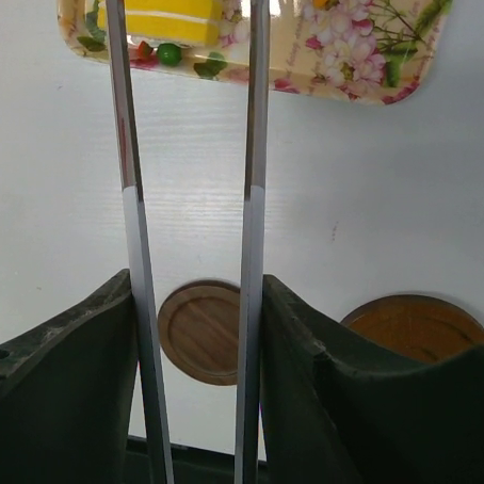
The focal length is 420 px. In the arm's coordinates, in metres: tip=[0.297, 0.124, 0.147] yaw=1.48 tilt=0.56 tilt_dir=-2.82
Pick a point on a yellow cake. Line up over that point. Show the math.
Yellow cake: pixel (172, 6)
Going straight down, the gripper lands at: (197, 277)
Gap right in the picture ~ -0.041 m
Gap up in the picture ~ 0.100 m
Picture right, in the arm's axes = (cos(yaw), sin(yaw)) = (cos(1.48), sin(1.48)) = (0.091, 0.996)
Picture up, in the arm's axes = (-sin(yaw), cos(yaw)) = (-0.996, 0.091)
Move = gap right * picture right + gap up * picture up = -0.041 * (0.091, 0.996) + 0.100 * (-0.996, 0.091) = (-0.103, -0.032) m
Target = tip + move = (0.297, 0.124) + (-0.103, -0.032) = (0.194, 0.092) m
Distance to move = sqrt((-0.103)**2 + (-0.032)**2) = 0.108 m
Lined up before the move (within 0.02 m)? 0.108 >= 0.02, so no
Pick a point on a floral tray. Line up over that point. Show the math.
Floral tray: pixel (364, 49)
Going straight down, the gripper lands at: (197, 277)
Gap right in the picture ~ 0.060 m
Gap up in the picture ~ 0.080 m
Picture right, in the arm's axes = (cos(yaw), sin(yaw)) = (cos(1.48), sin(1.48)) = (0.091, 0.996)
Picture up, in the arm's axes = (-sin(yaw), cos(yaw)) = (-0.996, 0.091)
Move = gap right * picture right + gap up * picture up = 0.060 * (0.091, 0.996) + 0.080 * (-0.996, 0.091) = (-0.074, 0.067) m
Target = tip + move = (0.297, 0.124) + (-0.074, 0.067) = (0.223, 0.191) m
Distance to move = sqrt((-0.074)**2 + 0.067**2) = 0.100 m
Lined up before the move (within 0.02 m)? 0.100 >= 0.02, so no
